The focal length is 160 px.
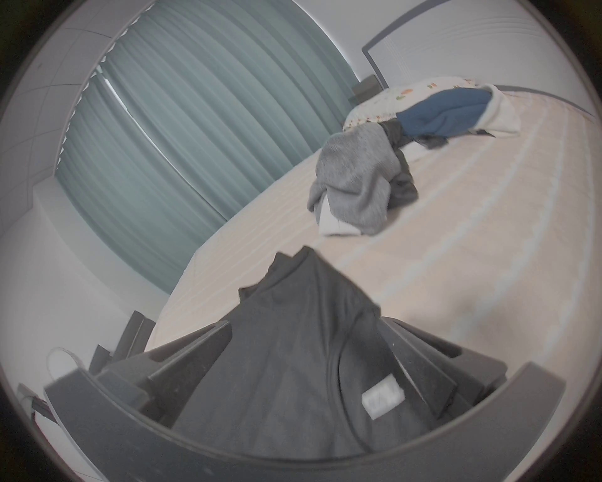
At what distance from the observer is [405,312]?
13.3cm

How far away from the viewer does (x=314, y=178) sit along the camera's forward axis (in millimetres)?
573

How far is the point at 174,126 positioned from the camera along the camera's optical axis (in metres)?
0.952

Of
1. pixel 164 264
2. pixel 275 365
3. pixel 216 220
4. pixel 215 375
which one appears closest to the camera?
pixel 275 365

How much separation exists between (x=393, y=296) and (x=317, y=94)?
1.540 meters

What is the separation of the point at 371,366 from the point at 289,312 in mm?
122

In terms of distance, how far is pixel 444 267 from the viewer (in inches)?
5.18

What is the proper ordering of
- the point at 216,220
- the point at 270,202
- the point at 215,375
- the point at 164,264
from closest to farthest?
the point at 215,375 < the point at 270,202 < the point at 216,220 < the point at 164,264

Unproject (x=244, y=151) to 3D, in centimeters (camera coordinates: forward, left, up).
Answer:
(118.3, 46.3, 73.2)

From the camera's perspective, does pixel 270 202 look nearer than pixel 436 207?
No

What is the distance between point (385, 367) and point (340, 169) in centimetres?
25.8

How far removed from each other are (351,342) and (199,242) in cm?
182.1

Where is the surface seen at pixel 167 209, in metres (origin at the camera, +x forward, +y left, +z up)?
(1.319, 1.334, 0.318)

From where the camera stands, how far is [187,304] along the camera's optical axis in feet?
1.724

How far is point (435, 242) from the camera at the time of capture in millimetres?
155

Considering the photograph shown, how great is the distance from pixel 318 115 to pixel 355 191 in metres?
1.349

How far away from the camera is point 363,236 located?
0.237 metres

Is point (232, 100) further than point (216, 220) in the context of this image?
No

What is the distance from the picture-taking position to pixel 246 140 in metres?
1.143

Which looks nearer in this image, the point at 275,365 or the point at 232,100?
the point at 275,365

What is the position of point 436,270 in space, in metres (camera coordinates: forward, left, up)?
(0.136, -0.141, -0.031)

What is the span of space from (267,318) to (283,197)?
51.7 cm

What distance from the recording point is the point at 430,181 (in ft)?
0.709
